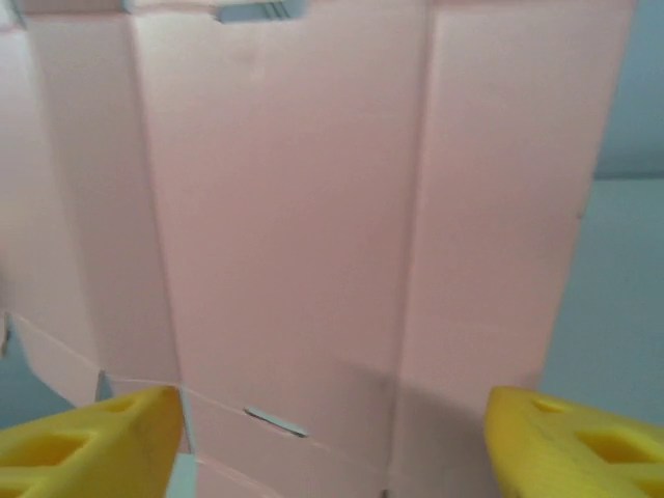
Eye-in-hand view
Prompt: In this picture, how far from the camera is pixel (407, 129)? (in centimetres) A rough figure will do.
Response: 9 centimetres or so.

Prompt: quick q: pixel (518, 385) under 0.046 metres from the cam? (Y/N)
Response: N

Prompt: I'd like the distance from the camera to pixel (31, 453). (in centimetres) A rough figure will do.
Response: Depth: 7 centimetres.

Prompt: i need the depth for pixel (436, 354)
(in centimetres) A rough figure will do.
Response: 11 centimetres, roughly.

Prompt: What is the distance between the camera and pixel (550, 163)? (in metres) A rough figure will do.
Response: About 0.08 metres from the camera.

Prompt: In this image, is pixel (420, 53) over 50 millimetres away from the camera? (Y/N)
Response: Y

